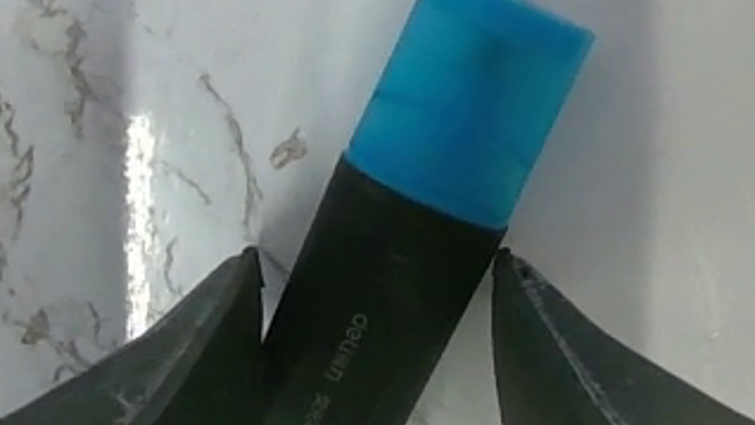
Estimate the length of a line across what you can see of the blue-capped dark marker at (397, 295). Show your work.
Real size ≈ 2.6 cm
Edges: (302, 250), (456, 323)
Apparent size = sqrt((456 - 302)^2 + (323 - 250)^2) = 170 px
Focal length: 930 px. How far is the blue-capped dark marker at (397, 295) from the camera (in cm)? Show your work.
Distance = focal length * real size / apparent size = 930 * 2.6 / 170 = 14.2 cm
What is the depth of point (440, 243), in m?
0.14
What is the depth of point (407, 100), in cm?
13.5
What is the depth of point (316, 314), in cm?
14.1
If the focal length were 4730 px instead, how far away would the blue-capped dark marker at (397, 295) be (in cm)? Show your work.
Distance = focal length * real size / apparent size = 4730 * 2.6 / 170 = 72.3 cm
